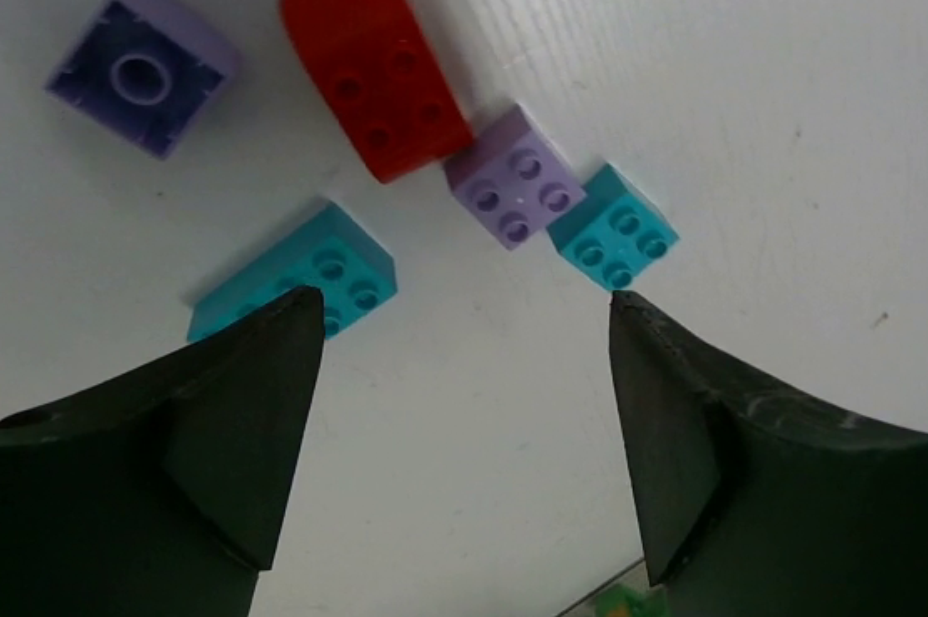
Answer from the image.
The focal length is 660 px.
Q1. Looking at the image, how far left or right of the fingertips is the small cyan brick located at x=613, y=225? Use a full sentence.
A1. The sideways correction needed to align the end effector with the small cyan brick located at x=613, y=225 is 1.8 in to the right.

Q2. Which is nearer the gripper, the overturned purple brick located at x=141, y=65 or the red brick located at x=374, y=65? Use a full sentence.
A2. Out of the red brick located at x=374, y=65 and the overturned purple brick located at x=141, y=65, the TCP is closer to the red brick.

Q3. distance camera the light purple brick located at x=516, y=177
Use a full sentence.
A3. Looking through the camera, the light purple brick located at x=516, y=177 is about 7.7 in away.

